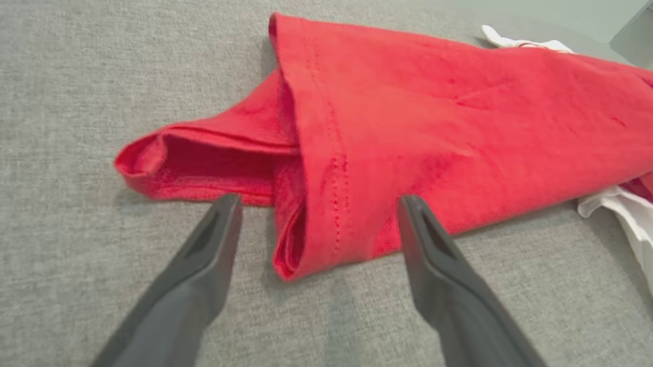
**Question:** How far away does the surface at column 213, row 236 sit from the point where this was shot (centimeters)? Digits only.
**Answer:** 8.7

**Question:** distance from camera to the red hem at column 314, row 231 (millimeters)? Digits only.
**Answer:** 113

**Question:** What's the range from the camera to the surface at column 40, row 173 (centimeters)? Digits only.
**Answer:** 11.2

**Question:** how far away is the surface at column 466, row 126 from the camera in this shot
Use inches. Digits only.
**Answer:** 6.9

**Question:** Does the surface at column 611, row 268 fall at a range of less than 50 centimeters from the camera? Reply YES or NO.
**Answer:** YES.

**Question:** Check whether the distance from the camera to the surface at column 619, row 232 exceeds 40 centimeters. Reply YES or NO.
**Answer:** NO.

